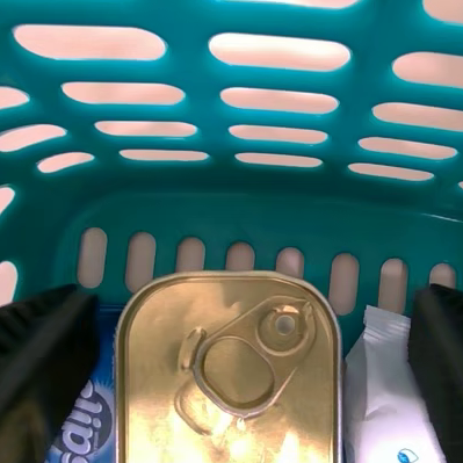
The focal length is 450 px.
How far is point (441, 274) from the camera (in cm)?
16.7
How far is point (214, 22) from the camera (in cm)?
7.5
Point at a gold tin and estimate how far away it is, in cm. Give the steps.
Pixel: (231, 450)
Opposite edges: (116, 407), (340, 407)
Span in pixels = 340 − 116 = 224 px
Real span ≈ 5.7 cm
Depth = focal length × real span / span in pixels = 450 × 5.7 / 224 = 11.5 cm
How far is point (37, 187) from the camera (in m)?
0.138
